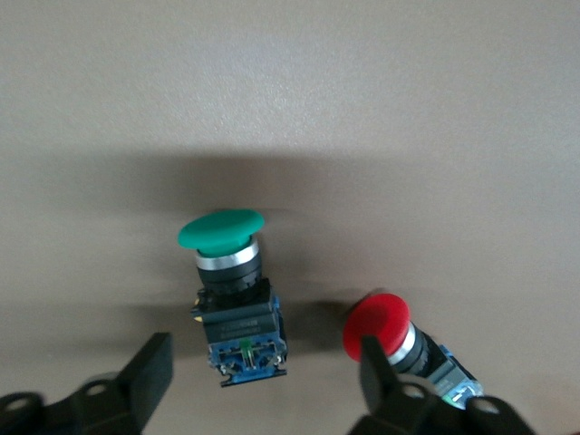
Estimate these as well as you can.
the spot at pixel (456, 411) depth estimate - 10.4cm
the spot at pixel (214, 282) observed depth - 15.9cm
camera range to the red-capped button at (388, 330) - 16.7cm
straight-line distance the red-capped button at (388, 330) to the green button at (228, 285) - 7.9cm
